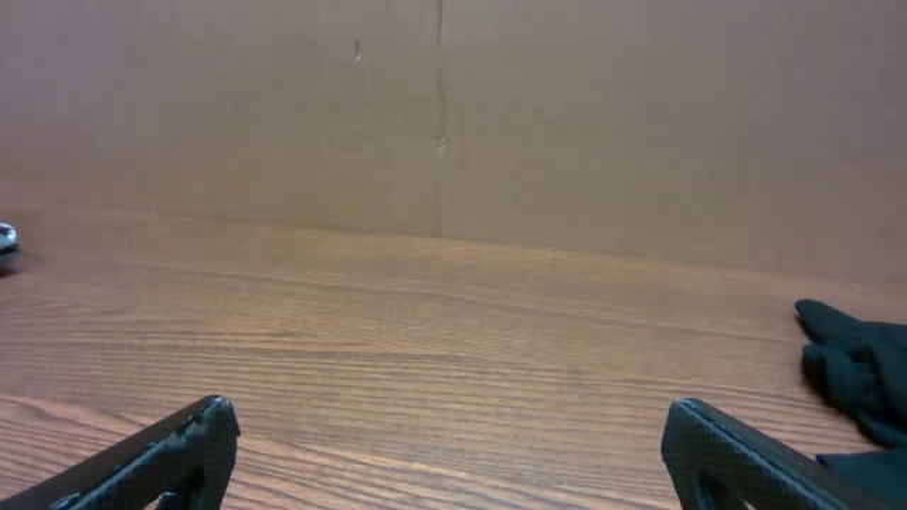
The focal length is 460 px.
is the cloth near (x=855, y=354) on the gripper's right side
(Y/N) Y
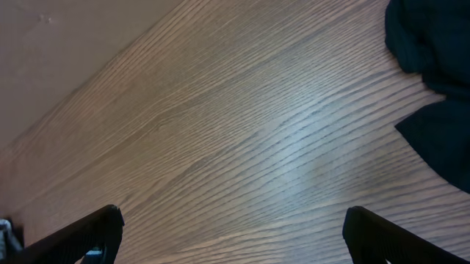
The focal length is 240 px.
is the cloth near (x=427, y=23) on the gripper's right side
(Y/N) Y
